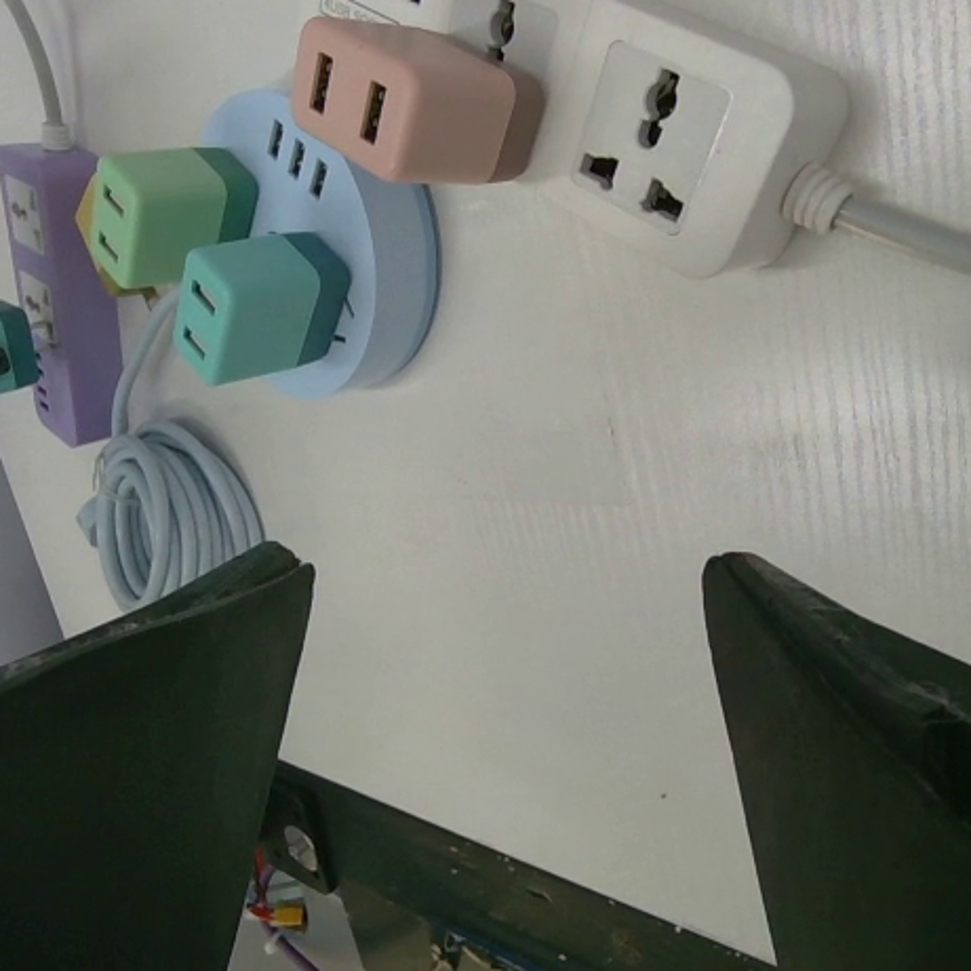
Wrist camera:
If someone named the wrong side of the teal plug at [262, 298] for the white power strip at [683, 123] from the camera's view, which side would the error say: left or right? left
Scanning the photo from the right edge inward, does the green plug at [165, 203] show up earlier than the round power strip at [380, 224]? no
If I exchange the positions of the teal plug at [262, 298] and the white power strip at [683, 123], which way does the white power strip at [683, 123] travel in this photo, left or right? left
